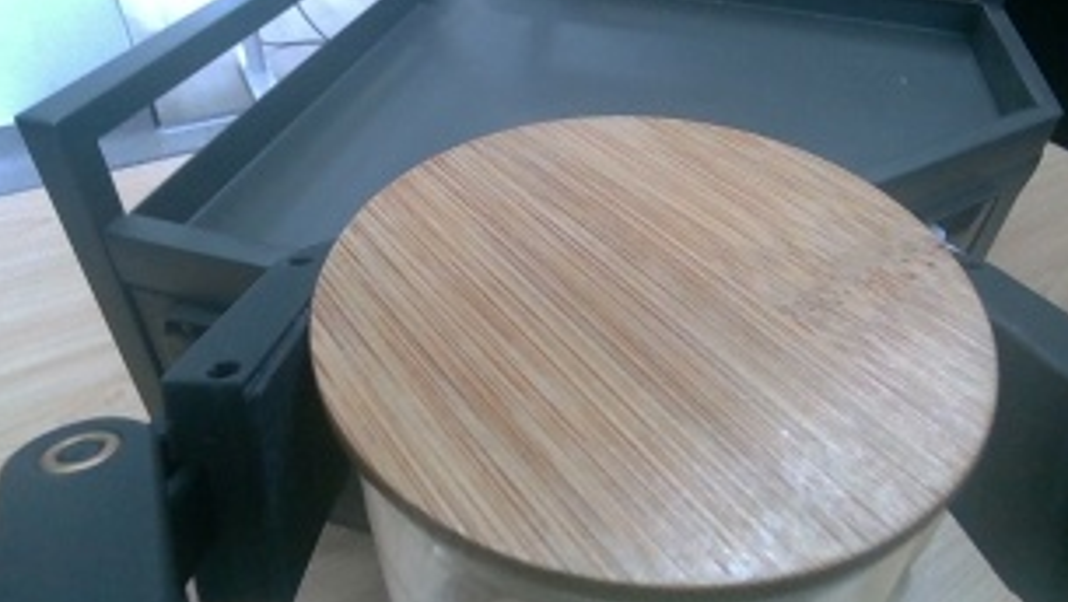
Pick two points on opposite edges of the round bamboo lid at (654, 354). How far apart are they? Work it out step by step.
Real size: about 6.0 cm
Edges: (315, 329), (995, 381)
Apparent size = sqrt((995 - 315)^2 + (381 - 329)^2) = 682 px
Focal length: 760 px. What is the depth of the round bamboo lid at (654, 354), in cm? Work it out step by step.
Depth = focal length * real size / apparent size = 760 * 6.0 / 682 = 6.7 cm
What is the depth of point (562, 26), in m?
0.354
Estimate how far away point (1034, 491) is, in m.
0.073
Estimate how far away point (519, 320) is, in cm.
7.0
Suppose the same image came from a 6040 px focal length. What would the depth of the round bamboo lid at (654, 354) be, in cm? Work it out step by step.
Depth = focal length * real size / apparent size = 6040 * 6.0 / 682 = 53.1 cm
